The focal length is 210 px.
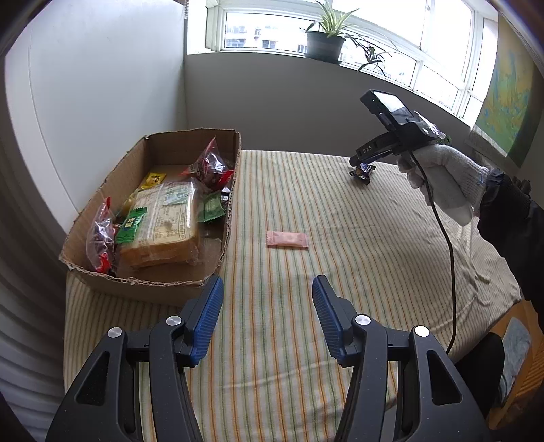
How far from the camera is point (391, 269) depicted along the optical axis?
226 mm

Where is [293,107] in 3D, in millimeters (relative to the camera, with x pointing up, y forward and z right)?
(444, 691, 96)

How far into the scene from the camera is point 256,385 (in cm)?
13.5

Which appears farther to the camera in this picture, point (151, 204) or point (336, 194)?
point (336, 194)

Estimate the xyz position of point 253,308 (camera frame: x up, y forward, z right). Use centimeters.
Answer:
(-7.8, 18.5, -1.4)

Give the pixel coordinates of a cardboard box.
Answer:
(218,235)

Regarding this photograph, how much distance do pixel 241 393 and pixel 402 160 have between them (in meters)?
0.351

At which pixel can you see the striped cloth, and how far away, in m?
(306, 306), 0.190 m

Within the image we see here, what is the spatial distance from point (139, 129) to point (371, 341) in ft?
1.605

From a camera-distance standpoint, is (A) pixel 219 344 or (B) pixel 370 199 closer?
(A) pixel 219 344

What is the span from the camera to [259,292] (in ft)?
0.645

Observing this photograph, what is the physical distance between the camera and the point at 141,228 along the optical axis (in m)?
0.179

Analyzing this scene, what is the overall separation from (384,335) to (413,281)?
21.1 cm

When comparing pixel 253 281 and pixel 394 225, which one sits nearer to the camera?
pixel 253 281

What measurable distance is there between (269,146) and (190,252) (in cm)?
71.5

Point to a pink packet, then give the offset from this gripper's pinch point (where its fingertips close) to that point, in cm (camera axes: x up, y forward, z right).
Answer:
[287,239], offset (1.9, 11.5, 2.3)

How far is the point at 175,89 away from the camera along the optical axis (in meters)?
0.508

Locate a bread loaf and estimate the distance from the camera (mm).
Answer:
[163,224], 188 mm

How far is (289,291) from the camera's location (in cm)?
19.9

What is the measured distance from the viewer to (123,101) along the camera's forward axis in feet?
0.850

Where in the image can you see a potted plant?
[323,44]

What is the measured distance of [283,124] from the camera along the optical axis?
0.742 m
